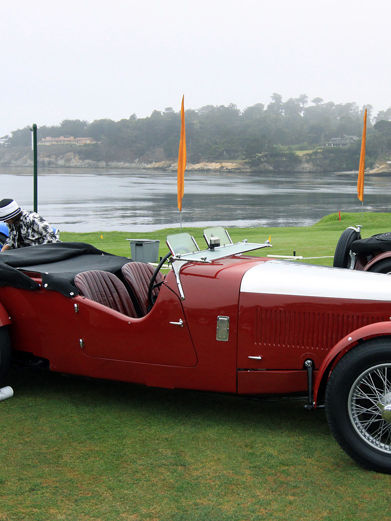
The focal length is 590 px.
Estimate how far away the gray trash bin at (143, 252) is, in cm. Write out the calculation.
Opposite edges: (130, 250), (158, 250)
Real size ≈ 34.3 cm
Size in pixels = 158 − 130 = 28 px
Distance = focal length × real size / size in pixels = 590 × 34.3 / 28 = 722.8 cm
